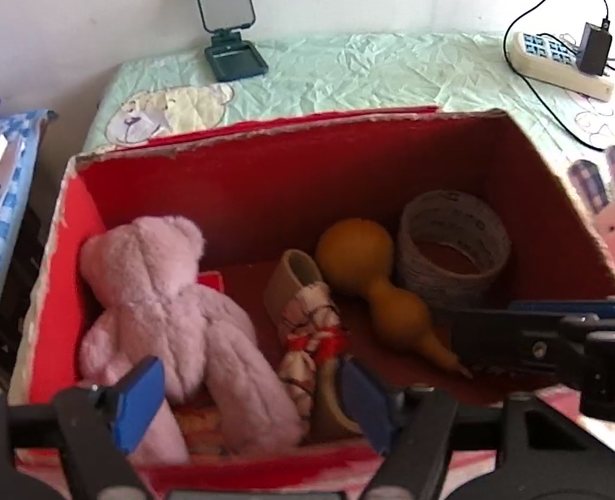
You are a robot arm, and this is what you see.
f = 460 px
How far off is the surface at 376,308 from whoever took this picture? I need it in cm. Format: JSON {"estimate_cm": 30.4}
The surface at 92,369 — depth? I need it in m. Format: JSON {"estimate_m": 0.216}
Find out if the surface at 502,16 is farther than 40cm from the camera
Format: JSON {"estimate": true}
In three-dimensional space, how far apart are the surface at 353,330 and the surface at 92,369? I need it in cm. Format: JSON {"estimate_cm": 17.6}
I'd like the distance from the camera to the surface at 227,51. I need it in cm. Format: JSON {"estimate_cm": 59.0}
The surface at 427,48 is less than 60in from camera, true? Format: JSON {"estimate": true}
